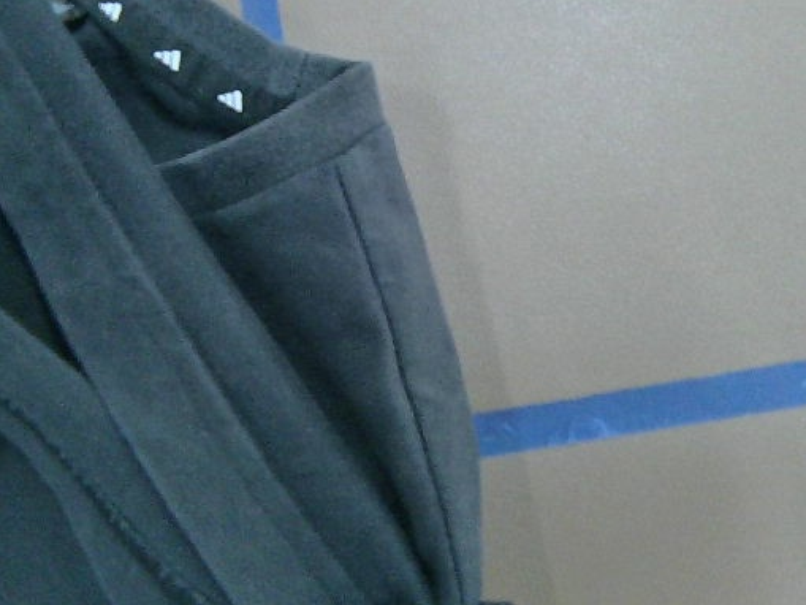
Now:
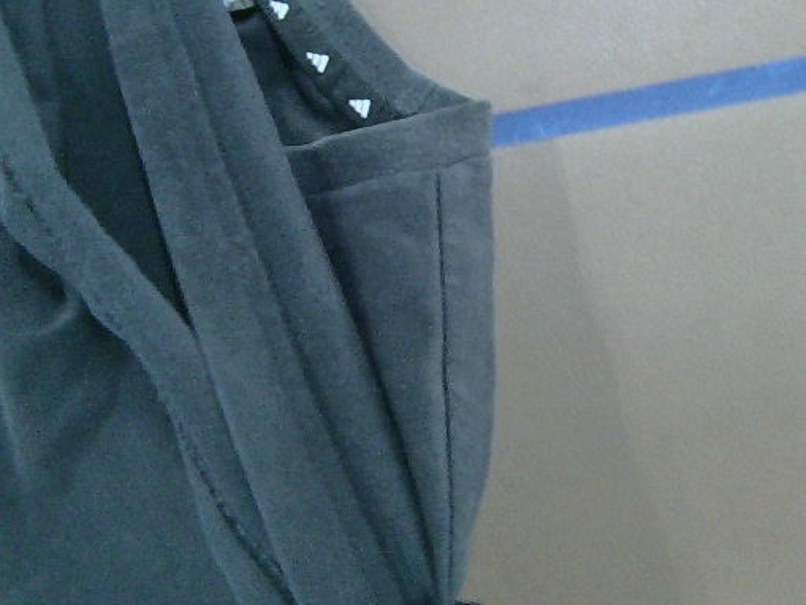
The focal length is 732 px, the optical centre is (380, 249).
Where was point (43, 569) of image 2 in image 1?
out of view
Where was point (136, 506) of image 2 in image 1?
out of view
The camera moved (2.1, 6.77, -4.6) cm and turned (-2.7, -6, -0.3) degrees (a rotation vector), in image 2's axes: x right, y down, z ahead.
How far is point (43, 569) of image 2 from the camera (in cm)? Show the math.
Same point in image 1: out of view, so can't triangulate
Depth by eye ≈ 20.2 cm
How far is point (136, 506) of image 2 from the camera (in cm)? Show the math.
Same point in image 1: out of view, so can't triangulate
Depth by eye ≈ 19.9 cm
